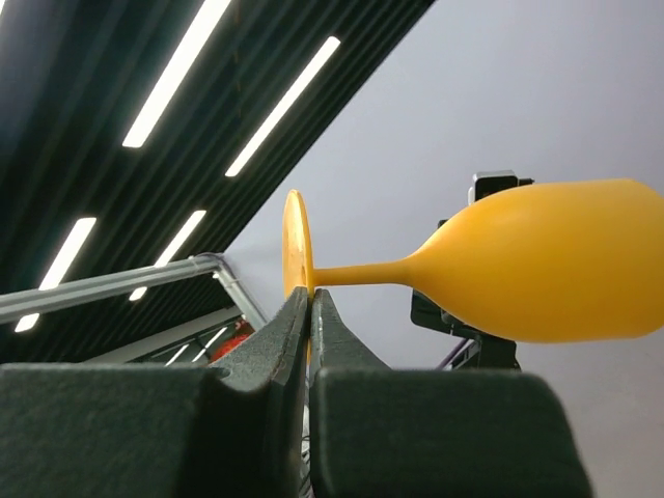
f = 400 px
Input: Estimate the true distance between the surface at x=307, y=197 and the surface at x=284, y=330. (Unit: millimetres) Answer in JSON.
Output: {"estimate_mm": 776}
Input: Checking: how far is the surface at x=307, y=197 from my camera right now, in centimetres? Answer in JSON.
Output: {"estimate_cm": 86.6}
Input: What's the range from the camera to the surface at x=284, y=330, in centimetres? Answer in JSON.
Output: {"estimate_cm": 10.1}
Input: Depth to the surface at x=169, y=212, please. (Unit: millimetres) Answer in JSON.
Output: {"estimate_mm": 3155}
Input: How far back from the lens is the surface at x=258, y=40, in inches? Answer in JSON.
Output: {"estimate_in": 98.8}
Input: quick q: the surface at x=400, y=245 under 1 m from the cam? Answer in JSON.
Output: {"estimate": true}
